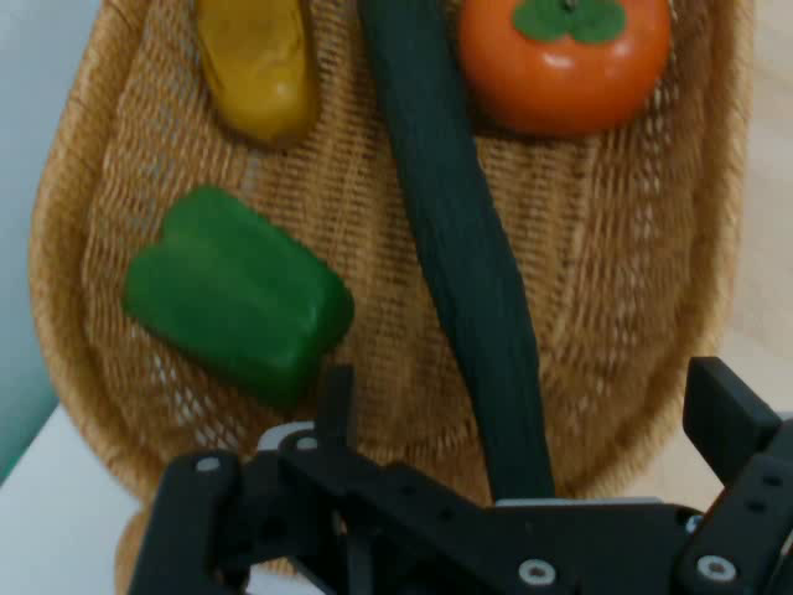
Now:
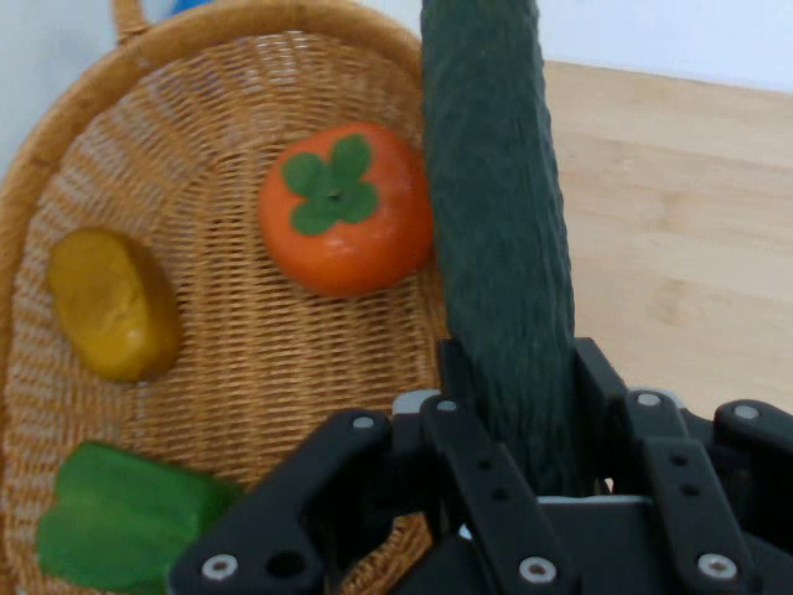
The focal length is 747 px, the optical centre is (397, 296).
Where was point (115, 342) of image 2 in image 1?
[263, 91]
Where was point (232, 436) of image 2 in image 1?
[345, 244]
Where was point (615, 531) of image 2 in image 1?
on the gripper
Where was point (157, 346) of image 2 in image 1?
[304, 114]
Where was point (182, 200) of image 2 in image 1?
out of view
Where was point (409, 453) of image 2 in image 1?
moved
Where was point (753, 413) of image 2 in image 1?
out of view
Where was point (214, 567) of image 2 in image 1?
on the gripper
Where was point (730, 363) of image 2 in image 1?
out of view
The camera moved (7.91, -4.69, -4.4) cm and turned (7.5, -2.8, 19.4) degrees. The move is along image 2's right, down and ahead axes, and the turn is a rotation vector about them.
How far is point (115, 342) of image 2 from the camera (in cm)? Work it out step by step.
Match in image 1: (263, 91)
Lens distortion: small
Without the rotation = (263, 91) rotated by (-7.5, 2.8, -19.4) degrees = (260, 240)
Shift in x = 260 - 115 = 145 px
Pixels from centre = 260 - 397 = -137 px
Depth = (focal length · move right - pixels from centre · move ahead) / shift = (747 · 7.91 - (-137) · (-4.4)) / 145 = (5908.77 - 602.8) / 145 = 5305.97 / 145 = 36.6 cm
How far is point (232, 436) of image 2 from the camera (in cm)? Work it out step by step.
Match in image 1: (345, 244)
Lens distortion: small
Without the rotation = (345, 244) rotated by (-7.5, 2.8, -19.4) degrees = (383, 354)
Shift in x = 383 - 232 = 151 px
Pixels from centre = 383 - 397 = -14 px
Depth = (focal length · move right - pixels from centre · move ahead) / shift = (747 · 7.91 - (-14) · (-4.4)) / 151 = (5908.77 - 61.6) / 151 = 5847.17 / 151 = 38.7 cm
